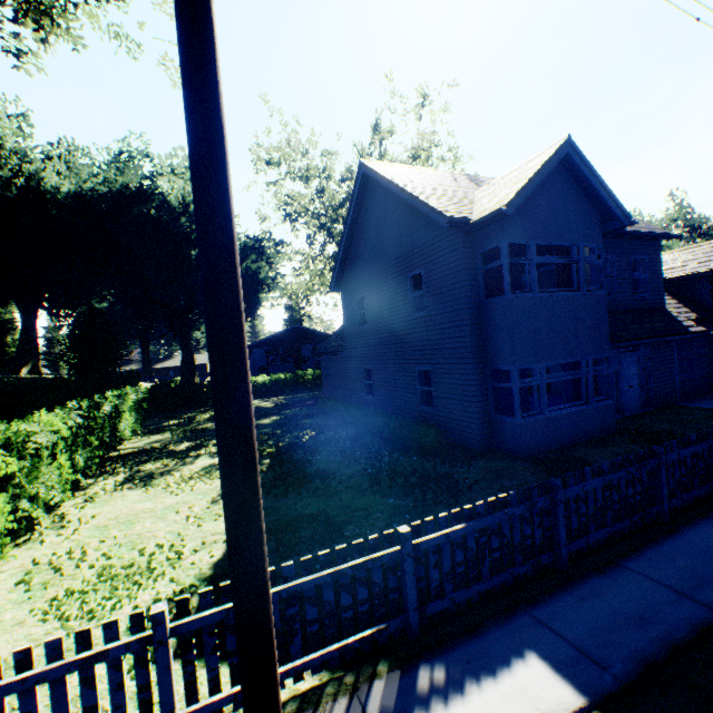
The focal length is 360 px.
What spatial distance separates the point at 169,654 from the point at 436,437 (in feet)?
29.9

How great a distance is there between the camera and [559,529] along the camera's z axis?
5.04 metres

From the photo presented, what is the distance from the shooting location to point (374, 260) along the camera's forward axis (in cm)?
1589

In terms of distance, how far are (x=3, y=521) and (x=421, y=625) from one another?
25.3 feet

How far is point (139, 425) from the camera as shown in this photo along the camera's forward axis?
19.7m

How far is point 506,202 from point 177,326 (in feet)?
137

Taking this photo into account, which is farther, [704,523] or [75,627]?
[704,523]

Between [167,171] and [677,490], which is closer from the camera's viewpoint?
[677,490]

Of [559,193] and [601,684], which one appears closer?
[601,684]

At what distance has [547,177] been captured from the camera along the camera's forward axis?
1052cm

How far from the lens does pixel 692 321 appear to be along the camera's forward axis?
14.6 metres

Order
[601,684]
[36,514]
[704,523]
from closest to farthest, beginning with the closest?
[601,684] < [704,523] < [36,514]

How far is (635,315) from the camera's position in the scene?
13391 millimetres

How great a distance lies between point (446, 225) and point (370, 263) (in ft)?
20.5

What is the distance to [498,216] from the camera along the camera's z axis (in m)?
9.19

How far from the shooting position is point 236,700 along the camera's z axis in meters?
3.38

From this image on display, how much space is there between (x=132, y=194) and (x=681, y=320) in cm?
4073

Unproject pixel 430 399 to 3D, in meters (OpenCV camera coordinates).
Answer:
(2.81, 1.63, 13.53)

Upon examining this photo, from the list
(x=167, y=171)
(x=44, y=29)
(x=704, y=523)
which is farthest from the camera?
(x=167, y=171)

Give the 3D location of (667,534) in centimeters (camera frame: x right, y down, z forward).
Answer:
(488, 278, 558)

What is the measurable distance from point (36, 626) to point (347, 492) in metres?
5.59

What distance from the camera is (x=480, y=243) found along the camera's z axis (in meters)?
10.7

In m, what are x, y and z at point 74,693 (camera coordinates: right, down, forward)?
(-3.04, 3.63, 3.84)
